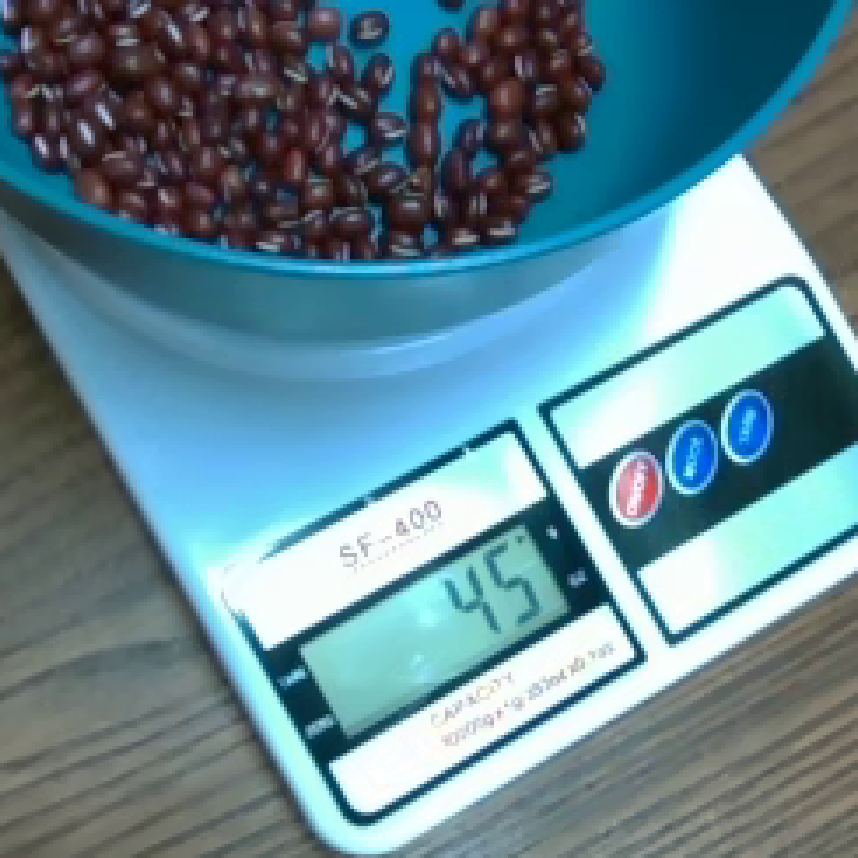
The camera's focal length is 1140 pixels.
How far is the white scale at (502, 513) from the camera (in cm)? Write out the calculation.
Actual span ≈ 15.0 cm
Edge pixels: (157, 539), (772, 204)
Span in the image = √((772 - 157)² + (539 - 204)²) = 700 px
Distance = focal length · actual span / span in the image = 1140 · 15.0 / 700 = 24.4 cm
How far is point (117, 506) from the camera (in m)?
0.24
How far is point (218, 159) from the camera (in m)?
0.21
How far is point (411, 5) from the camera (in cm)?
23.2
